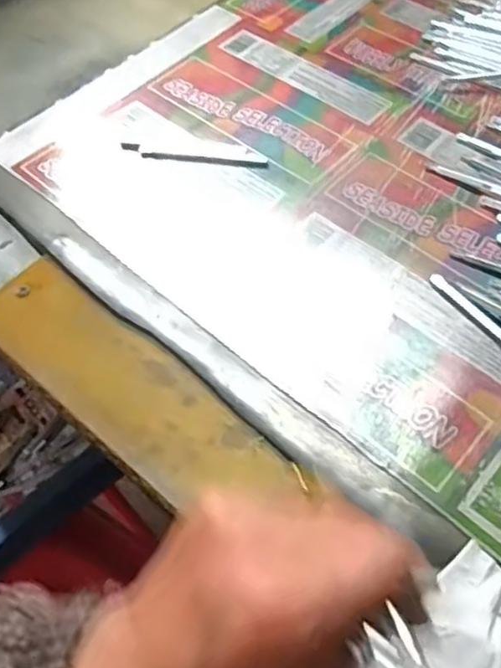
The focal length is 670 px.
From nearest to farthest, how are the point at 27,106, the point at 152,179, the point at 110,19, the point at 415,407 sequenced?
the point at 415,407 < the point at 152,179 < the point at 27,106 < the point at 110,19

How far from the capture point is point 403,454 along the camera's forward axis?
321 mm

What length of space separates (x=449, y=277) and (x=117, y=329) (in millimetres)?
190

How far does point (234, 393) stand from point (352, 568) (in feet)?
0.49

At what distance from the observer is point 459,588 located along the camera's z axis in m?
0.28

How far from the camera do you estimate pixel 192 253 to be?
0.41 m

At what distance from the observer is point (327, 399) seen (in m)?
0.34

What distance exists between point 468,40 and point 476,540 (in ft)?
1.20

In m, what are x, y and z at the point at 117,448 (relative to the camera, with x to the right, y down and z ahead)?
(-0.065, 0.056, 0.345)

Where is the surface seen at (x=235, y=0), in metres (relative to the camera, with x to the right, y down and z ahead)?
(-0.014, -0.290, 0.556)

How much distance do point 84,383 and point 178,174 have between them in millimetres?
162

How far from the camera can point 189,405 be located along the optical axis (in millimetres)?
353

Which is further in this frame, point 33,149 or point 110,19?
point 110,19

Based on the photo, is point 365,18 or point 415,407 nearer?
point 415,407

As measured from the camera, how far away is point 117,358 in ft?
1.22

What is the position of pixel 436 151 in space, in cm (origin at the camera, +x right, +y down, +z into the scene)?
(12.5, -12.2, 42.9)

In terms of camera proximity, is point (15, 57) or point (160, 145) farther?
point (15, 57)

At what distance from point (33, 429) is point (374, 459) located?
323 millimetres

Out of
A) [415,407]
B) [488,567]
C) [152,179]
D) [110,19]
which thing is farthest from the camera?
[110,19]

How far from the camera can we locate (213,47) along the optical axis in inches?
20.53

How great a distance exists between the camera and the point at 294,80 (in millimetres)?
482

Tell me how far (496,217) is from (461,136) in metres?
0.07

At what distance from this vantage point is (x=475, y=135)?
43.5 centimetres
